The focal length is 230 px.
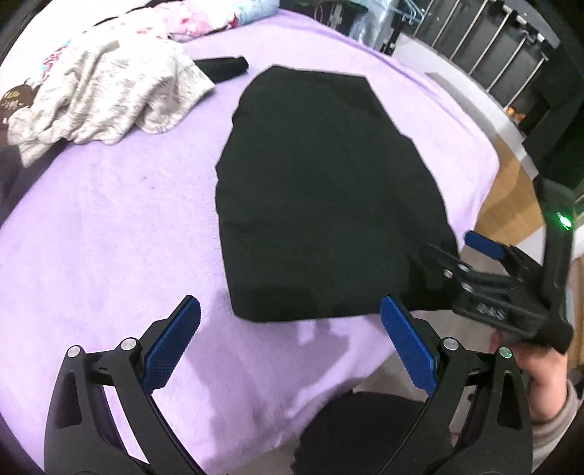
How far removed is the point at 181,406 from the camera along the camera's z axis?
0.181m

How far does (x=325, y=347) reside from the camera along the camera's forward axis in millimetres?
235

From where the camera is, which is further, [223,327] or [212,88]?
[212,88]

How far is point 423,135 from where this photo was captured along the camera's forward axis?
41.6 cm

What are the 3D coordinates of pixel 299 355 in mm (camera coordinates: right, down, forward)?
(11, 131, 228)

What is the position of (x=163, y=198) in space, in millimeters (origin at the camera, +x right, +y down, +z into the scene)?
(-170, -54, 268)

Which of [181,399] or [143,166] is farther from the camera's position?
[143,166]

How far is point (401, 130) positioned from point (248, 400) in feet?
1.765

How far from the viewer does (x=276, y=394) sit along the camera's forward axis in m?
0.208

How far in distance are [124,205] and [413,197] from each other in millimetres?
397

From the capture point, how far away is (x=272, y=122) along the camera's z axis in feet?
0.849

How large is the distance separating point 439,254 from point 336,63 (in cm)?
57.7

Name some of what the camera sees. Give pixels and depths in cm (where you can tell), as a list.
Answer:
- black garment [321,190]
- crumpled grey knit [106,95]
- purple blanket [110,227]: 24.1 cm

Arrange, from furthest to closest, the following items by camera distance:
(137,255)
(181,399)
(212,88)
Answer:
(212,88)
(137,255)
(181,399)

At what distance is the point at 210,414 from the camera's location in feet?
0.606

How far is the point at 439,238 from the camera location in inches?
9.93

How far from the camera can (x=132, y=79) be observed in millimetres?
230

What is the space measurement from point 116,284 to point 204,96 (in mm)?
371
